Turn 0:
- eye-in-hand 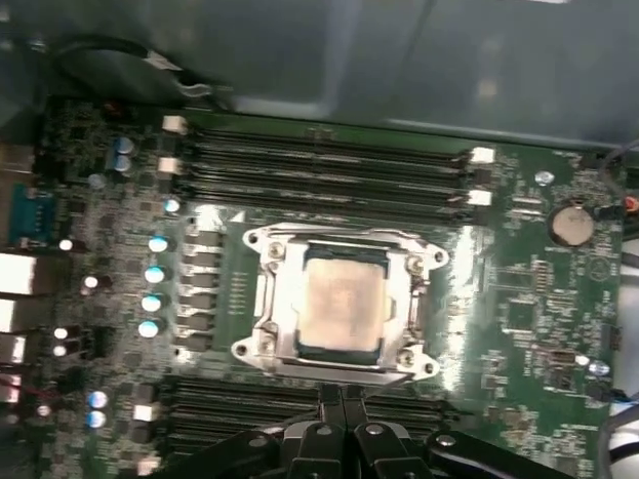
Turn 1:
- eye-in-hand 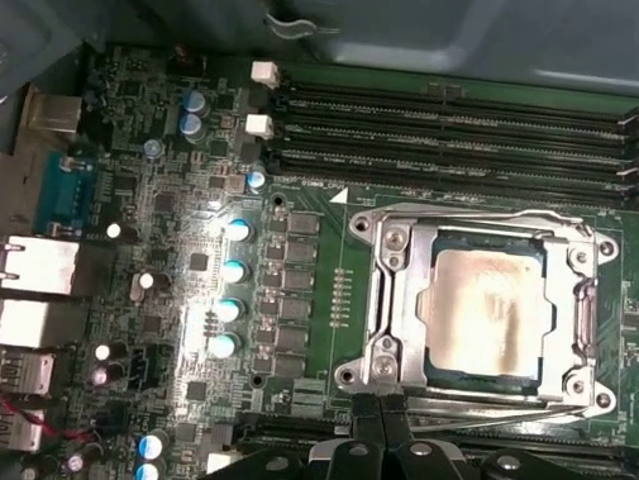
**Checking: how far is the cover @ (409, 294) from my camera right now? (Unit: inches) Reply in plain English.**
The camera is 7.1 inches from the cover @ (409, 294).

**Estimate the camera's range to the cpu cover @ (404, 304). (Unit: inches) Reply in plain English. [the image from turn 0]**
The camera is 7.8 inches from the cpu cover @ (404, 304).

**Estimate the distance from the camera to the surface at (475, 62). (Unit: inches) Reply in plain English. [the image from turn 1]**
Approximately 7.3 inches.

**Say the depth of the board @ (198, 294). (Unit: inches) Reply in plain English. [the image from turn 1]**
Around 7.4 inches.

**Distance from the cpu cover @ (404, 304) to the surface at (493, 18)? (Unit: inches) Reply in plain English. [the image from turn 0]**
Best guess: 4.9 inches.

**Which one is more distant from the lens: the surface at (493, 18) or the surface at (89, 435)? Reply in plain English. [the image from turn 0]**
The surface at (89, 435) is the farther one.

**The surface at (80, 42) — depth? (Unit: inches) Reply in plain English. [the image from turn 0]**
The camera is 5.8 inches from the surface at (80, 42).

